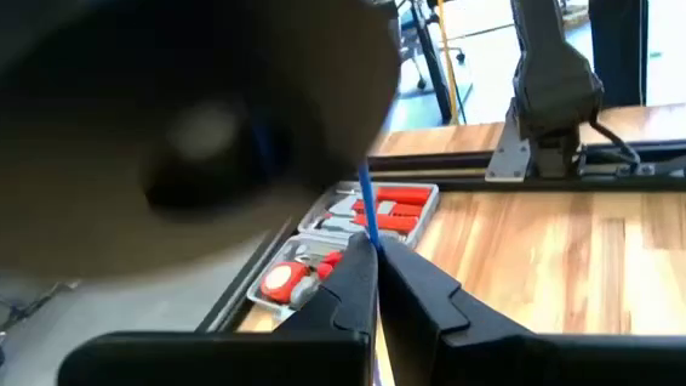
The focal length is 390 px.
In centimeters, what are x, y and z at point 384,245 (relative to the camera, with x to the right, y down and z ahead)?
(1.0, 1.3, 9.7)

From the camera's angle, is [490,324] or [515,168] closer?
[490,324]

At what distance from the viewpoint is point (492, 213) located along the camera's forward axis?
1.424ft

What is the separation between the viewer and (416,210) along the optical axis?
479 millimetres

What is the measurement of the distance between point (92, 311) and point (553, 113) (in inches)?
94.09

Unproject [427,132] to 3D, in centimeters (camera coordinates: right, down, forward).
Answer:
(13.0, -9.3, 61.3)

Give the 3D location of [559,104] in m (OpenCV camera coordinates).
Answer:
(0.224, -0.091, 0.410)

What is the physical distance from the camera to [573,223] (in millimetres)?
383

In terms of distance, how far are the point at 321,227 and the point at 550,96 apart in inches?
11.86

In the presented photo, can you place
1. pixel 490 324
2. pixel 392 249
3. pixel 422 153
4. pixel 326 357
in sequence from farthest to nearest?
pixel 422 153
pixel 392 249
pixel 490 324
pixel 326 357

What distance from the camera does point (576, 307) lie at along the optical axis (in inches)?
12.99

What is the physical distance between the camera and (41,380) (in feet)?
5.95

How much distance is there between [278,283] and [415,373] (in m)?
0.42

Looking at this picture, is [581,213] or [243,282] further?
[243,282]

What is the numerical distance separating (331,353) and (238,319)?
0.49 metres

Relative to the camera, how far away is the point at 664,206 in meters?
0.36

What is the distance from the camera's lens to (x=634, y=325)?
0.30 meters

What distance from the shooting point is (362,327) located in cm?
6.0

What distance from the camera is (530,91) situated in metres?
0.41

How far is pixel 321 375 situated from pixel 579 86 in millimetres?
452

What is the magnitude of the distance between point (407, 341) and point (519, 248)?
358 millimetres

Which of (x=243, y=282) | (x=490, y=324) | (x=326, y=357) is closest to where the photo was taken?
(x=326, y=357)

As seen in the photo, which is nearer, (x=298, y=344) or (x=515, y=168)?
(x=298, y=344)
